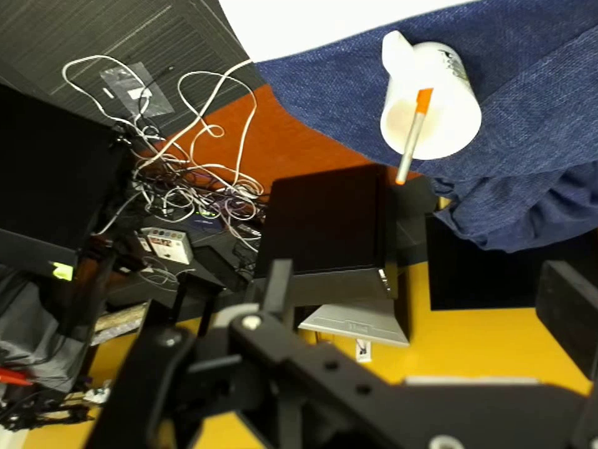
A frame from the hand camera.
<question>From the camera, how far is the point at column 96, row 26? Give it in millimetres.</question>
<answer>The point at column 96, row 26 sits about 1367 mm away.</answer>
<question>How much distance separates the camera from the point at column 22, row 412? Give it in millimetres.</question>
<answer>It's about 1901 mm away.</answer>
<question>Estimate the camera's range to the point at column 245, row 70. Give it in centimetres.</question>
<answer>141.7 cm or so.</answer>
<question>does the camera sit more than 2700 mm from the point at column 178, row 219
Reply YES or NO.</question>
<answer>NO</answer>
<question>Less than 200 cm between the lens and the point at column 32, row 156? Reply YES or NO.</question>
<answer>YES</answer>
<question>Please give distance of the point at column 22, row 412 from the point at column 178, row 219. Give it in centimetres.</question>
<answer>About 97.1 cm.</answer>
